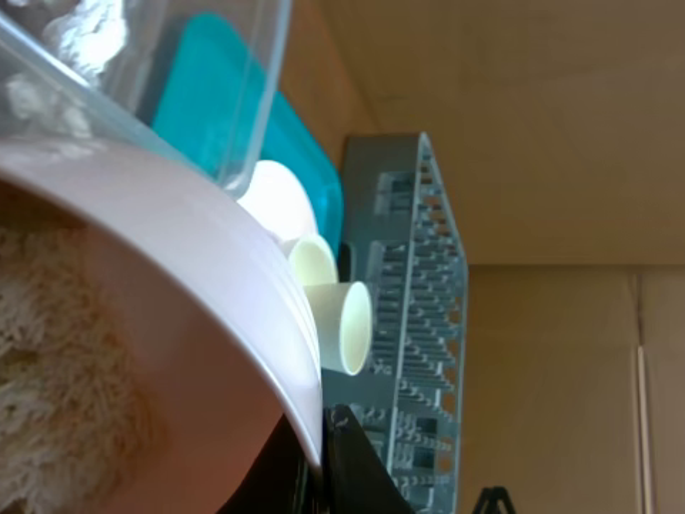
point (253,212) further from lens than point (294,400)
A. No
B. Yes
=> B.
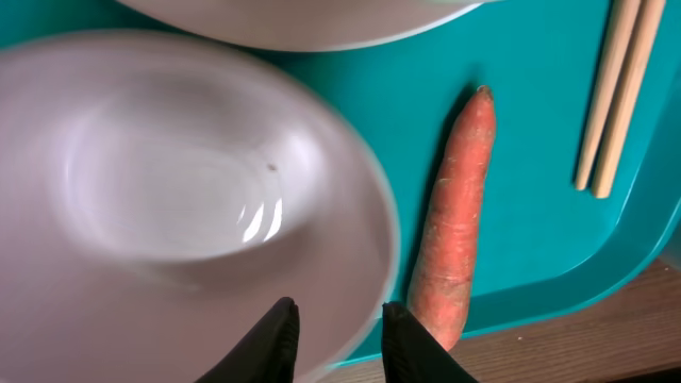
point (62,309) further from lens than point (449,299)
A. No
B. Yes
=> A.
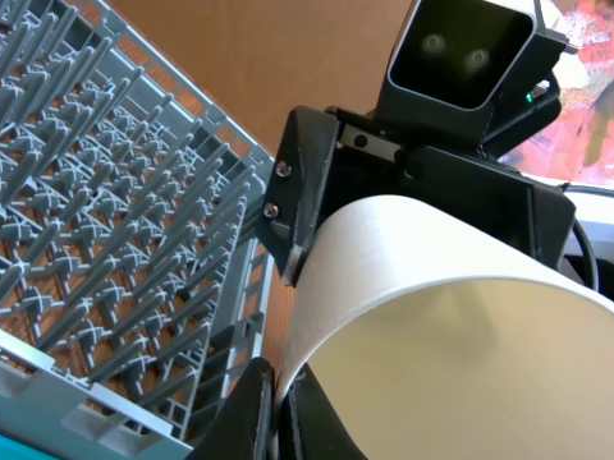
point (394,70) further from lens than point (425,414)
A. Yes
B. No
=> A.
